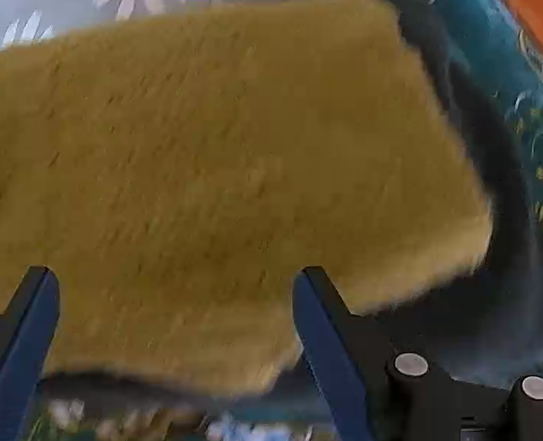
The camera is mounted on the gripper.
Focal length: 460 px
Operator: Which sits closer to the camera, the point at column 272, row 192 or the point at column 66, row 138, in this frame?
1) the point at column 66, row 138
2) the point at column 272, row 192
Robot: 2
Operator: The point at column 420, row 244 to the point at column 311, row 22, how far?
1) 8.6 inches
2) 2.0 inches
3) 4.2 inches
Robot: 3
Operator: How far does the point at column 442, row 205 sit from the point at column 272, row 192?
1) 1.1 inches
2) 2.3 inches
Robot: 2
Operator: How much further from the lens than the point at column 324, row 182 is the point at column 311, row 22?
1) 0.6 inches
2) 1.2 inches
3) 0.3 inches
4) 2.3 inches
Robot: 2
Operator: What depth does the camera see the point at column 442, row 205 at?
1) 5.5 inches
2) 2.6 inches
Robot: 1
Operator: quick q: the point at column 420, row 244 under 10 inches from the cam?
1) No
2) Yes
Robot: 2
